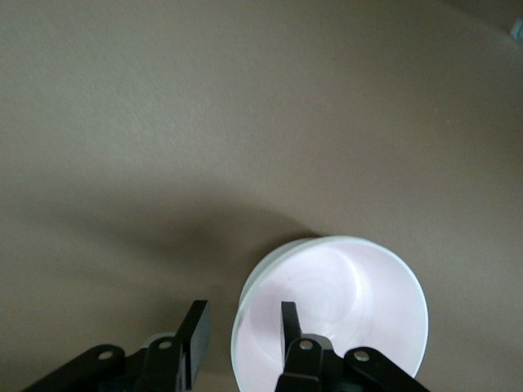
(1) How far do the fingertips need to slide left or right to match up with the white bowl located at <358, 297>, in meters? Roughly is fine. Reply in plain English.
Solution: Lining my fingers up with the white bowl located at <358, 297> takes a sideways move of 0.08 meters to the right.
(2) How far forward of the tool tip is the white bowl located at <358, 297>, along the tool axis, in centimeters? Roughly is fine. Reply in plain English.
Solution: Only counting the approach direction, the white bowl located at <358, 297> is forward of the fingertip plane by 5 centimeters.
